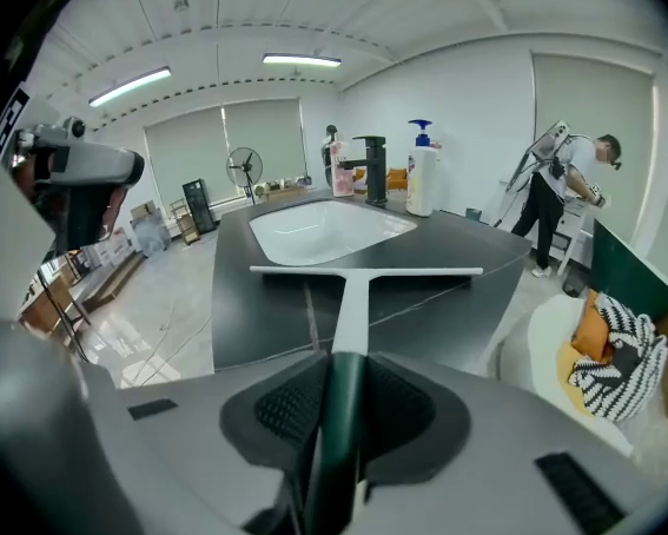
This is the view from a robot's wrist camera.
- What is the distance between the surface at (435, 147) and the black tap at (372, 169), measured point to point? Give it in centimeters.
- The straight-line distance between the surface at (435, 147) and the black tap at (372, 169) is 247.4 centimeters.
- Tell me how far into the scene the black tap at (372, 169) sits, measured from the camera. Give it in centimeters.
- From the lens, the black tap at (372, 169) is about 43.8 centimeters away.
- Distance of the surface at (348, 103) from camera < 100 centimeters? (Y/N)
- N
